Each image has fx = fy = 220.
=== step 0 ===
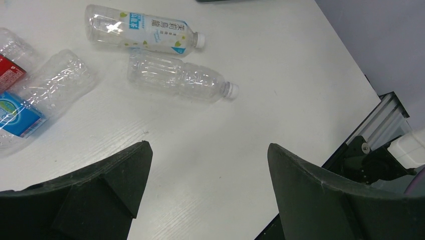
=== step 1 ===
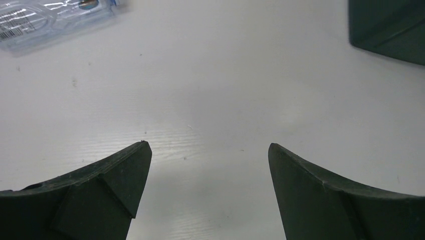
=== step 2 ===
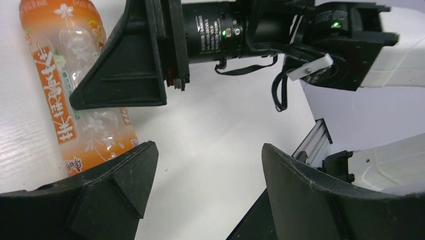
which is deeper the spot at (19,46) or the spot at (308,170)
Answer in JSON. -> {"result": "spot at (19,46)"}
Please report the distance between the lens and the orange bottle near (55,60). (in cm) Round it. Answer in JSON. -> {"result_cm": 19}
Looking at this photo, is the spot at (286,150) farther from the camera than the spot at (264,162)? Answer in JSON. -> {"result": true}
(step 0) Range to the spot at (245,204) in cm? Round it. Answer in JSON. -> {"result_cm": 45}
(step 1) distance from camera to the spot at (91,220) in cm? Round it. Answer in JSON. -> {"result_cm": 8}
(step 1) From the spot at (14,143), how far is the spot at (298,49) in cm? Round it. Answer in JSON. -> {"result_cm": 47}
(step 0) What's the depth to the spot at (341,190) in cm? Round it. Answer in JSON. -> {"result_cm": 7}
